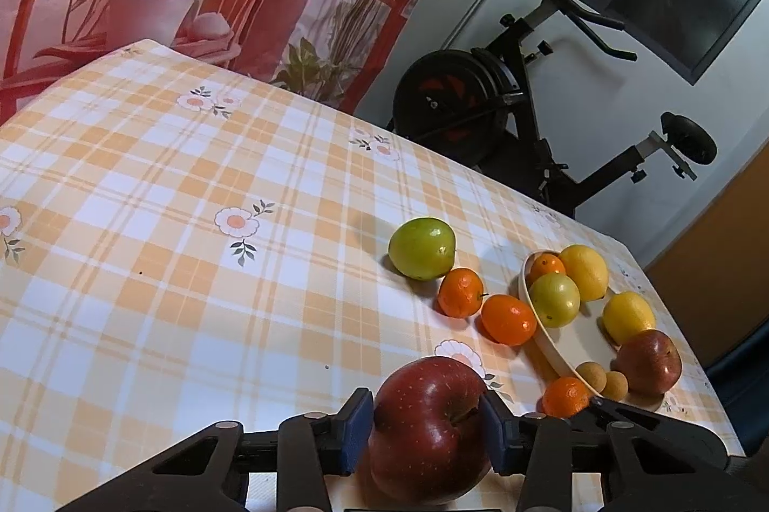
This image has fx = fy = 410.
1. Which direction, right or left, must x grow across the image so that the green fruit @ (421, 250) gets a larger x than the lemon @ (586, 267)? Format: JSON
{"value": "left"}
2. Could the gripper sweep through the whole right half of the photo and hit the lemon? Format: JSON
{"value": "yes"}
